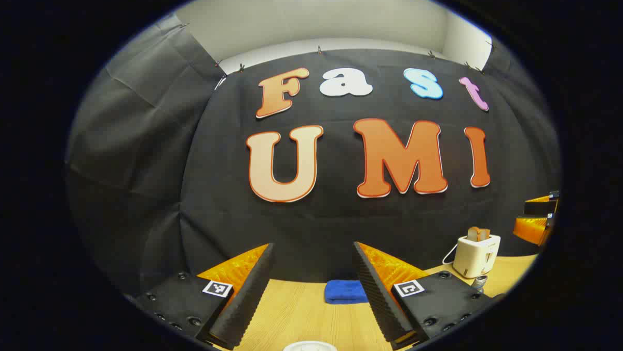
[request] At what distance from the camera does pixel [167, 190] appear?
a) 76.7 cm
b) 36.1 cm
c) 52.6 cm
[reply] c) 52.6 cm
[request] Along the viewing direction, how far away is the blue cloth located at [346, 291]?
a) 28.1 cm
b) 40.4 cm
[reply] b) 40.4 cm
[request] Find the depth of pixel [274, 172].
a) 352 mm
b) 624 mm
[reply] b) 624 mm
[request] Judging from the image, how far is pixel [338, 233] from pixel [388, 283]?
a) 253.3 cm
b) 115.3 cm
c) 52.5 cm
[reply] c) 52.5 cm
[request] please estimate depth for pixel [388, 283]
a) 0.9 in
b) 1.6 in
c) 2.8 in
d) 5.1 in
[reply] c) 2.8 in
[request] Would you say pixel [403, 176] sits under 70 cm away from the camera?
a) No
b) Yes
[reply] b) Yes
